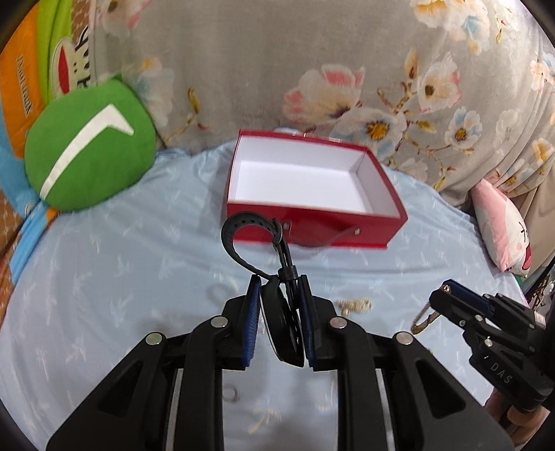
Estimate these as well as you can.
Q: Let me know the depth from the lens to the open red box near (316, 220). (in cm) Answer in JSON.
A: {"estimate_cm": 34.6}
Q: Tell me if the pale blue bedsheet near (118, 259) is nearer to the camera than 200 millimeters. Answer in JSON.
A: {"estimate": false}
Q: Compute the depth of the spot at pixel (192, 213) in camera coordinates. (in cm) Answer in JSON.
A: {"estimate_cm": 40.2}
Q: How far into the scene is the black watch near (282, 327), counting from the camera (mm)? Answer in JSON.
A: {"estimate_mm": 100}
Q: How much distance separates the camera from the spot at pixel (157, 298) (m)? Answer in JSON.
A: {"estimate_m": 0.267}
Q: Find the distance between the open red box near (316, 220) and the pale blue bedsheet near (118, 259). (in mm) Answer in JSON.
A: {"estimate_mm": 338}
